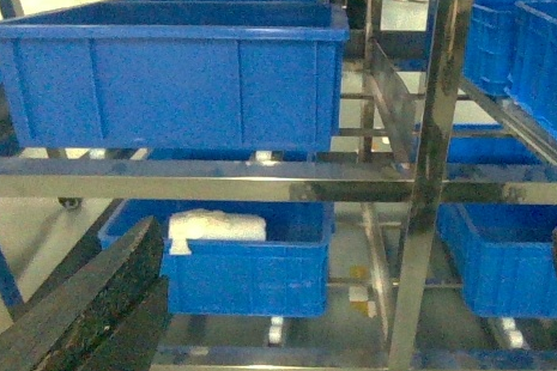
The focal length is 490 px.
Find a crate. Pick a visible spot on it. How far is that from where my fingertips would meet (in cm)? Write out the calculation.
Where the fingertips would meet: pixel (365, 223), depth: about 10.0 cm
Crate: pixel (137, 72), depth: about 62.1 cm
Ahead = object depth - fingertip depth = 62.1 - 10.0 = 52.1 cm
Right of the fingertips: about -24.8 cm
Down from the fingertips: about -7.6 cm
Total distance = sqrt(ahead^2 + right^2 + down^2) = sqrt(52.1^2 + (-24.8)^2 + (-7.6)^2) = 58.2 cm
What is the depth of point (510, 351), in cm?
86.1
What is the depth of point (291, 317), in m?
1.016
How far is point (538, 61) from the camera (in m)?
0.768
